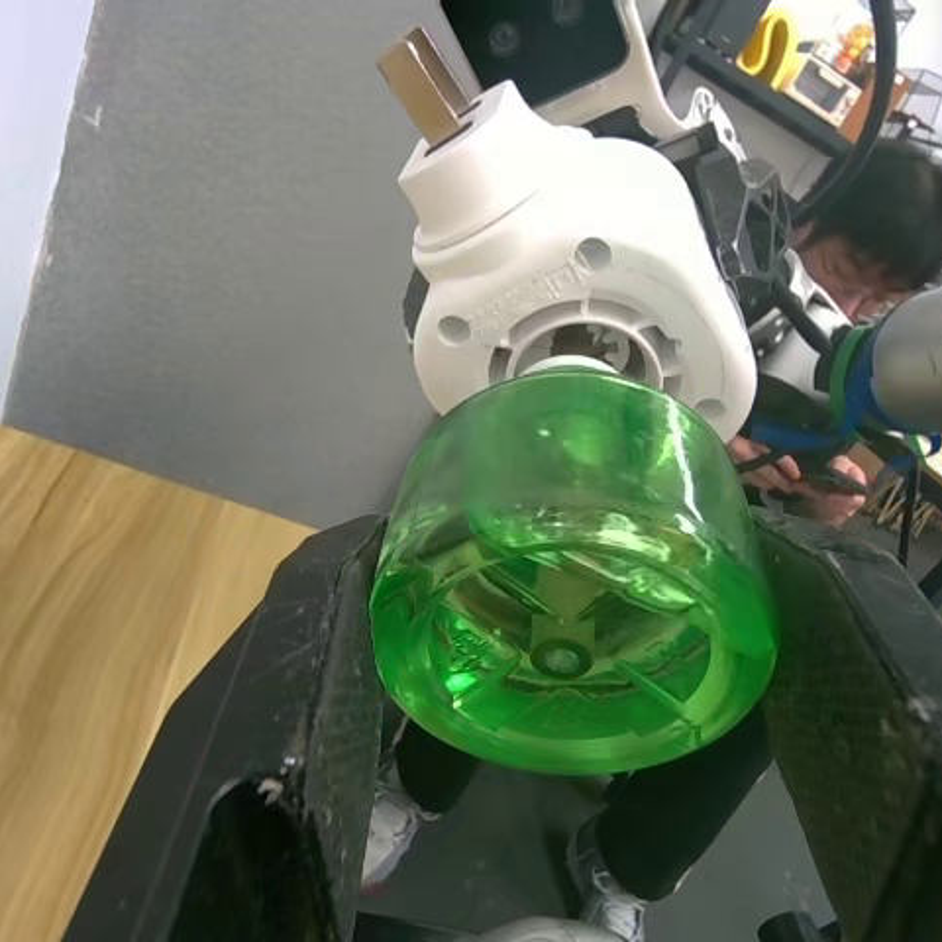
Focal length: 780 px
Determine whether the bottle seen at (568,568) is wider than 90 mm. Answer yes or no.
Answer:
No
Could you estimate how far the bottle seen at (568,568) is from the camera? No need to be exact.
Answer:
Close to 0.08 m.
